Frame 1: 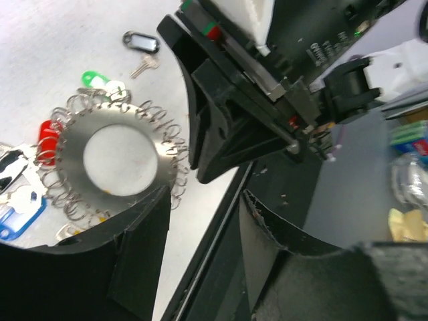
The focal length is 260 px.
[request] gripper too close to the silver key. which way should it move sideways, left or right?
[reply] right
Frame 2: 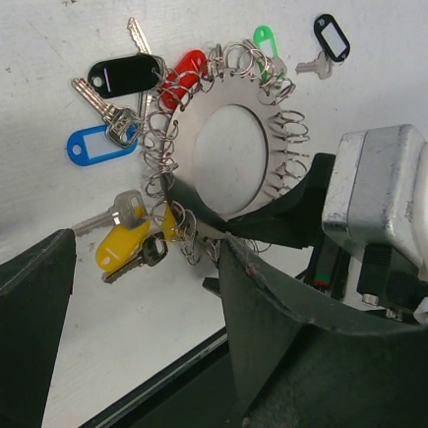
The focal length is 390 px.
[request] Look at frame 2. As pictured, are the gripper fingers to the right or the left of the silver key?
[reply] right
